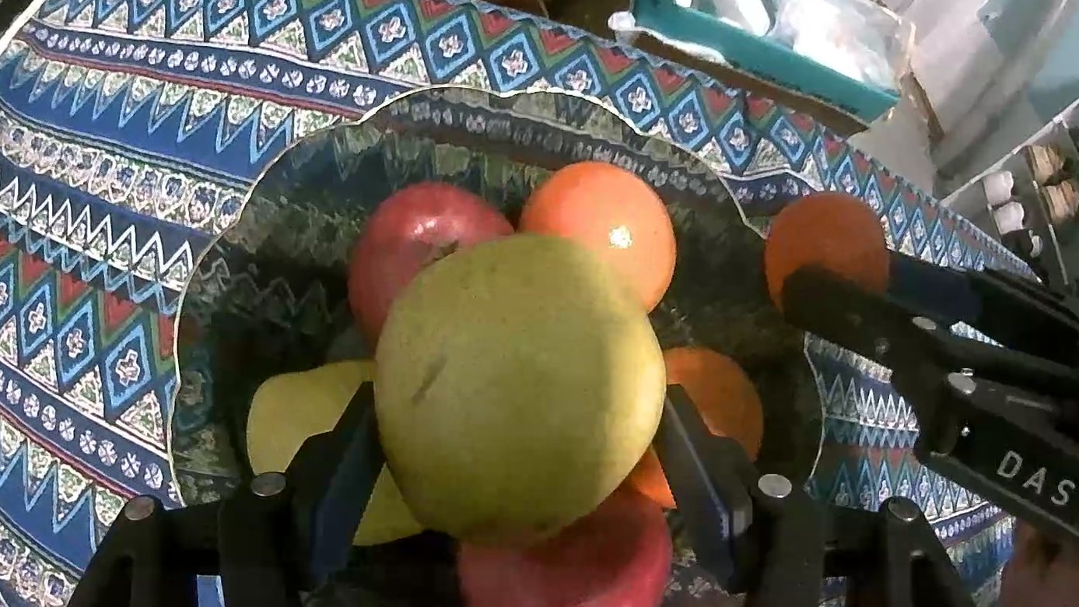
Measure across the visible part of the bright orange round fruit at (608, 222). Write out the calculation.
True size ~ 6.0 cm
Edge pixels: (544, 181), (675, 265)
Size in the image = sqrt((675 - 544)**2 + (265 - 181)**2) = 156 px
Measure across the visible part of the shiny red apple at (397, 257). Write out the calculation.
True size ~ 5.6 cm
Edge pixels: (349, 298), (474, 194)
Size in the image = sqrt((474 - 349)**2 + (298 - 194)**2) = 163 px
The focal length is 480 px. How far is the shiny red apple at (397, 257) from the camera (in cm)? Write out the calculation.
Distance from the camera = focal length * true size / size in the image = 480 * 5.6 / 163 = 16.5 cm
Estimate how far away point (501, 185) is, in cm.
23.1
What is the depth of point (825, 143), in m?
0.277
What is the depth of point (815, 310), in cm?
11.7
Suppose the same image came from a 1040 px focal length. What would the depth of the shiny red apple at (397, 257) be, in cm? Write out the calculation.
Distance from the camera = focal length * true size / size in the image = 1040 * 5.6 / 163 = 35.7 cm
